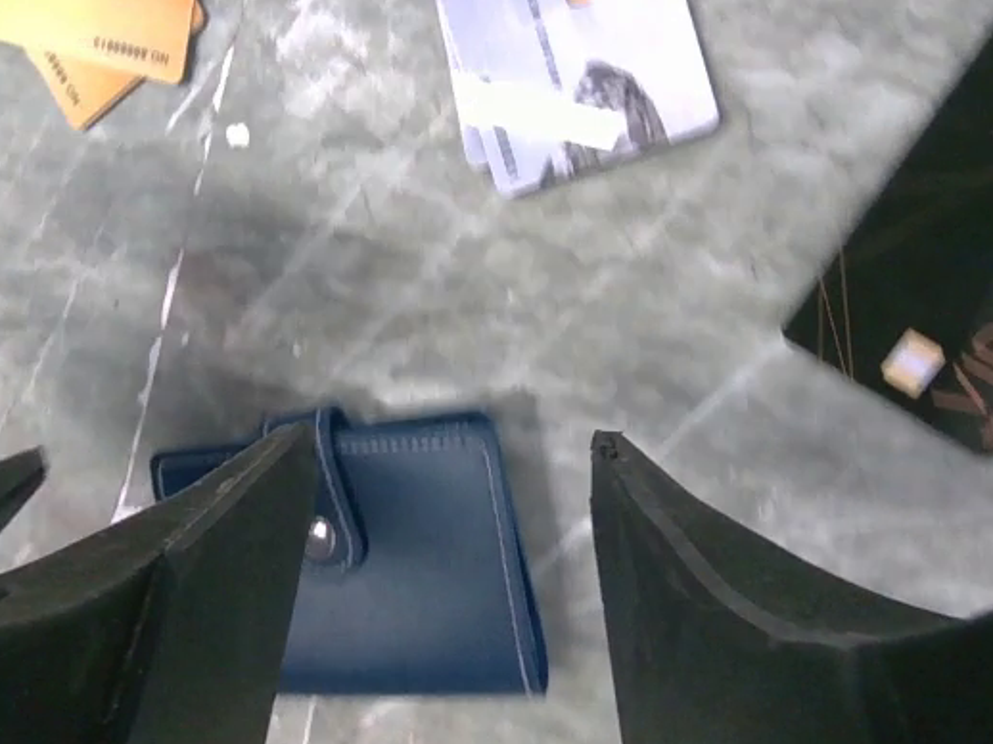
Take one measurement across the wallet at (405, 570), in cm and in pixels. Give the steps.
Actual span: about 7.5 cm
Edges: (395, 423), (415, 694)
Span in pixels = sqrt((415 - 395)^2 + (694 - 423)^2) = 272 px
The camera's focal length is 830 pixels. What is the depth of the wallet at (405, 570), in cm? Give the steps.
Distance = focal length * actual span / span in pixels = 830 * 7.5 / 272 = 22.9 cm
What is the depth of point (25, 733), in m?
0.058
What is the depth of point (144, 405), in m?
0.252
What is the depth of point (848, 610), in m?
0.070
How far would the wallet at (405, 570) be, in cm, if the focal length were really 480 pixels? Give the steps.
Distance = focal length * actual span / span in pixels = 480 * 7.5 / 272 = 13.2 cm
